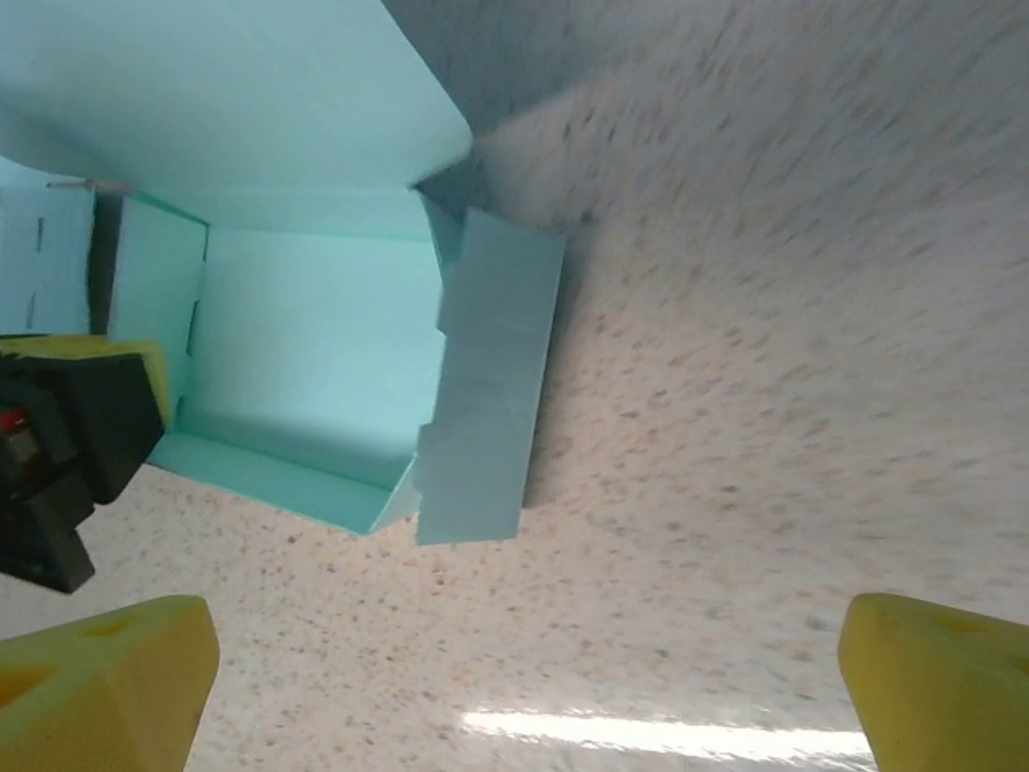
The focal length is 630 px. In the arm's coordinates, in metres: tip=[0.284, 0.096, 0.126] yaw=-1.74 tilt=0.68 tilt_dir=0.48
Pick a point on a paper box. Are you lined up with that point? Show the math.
Paper box: pixel (351, 333)
Going straight down, the gripper lands at: (688, 523)
Offset right in the picture ≈ -0.135 m
Offset up in the picture ≈ 0.070 m
Picture right, in the arm's axes = (cos(yaw), sin(yaw)) = (cos(-1.74), sin(-1.74)) = (-0.168, -0.986)
Picture up, in the arm's axes = (-sin(yaw), cos(yaw)) = (0.986, -0.168)
Move = offset right × picture right + offset up × picture up = -0.135 × (-0.168, -0.986) + 0.070 × (0.986, -0.168) = (0.092, 0.121) m
Goal = tip + move = (0.284, 0.096) + (0.092, 0.121) = (0.376, 0.217) m
Distance to move = √(0.092² + 0.121²) = 0.152 m
Lined up (within 0.02 m)? 0.152 ≥ 0.02, so no
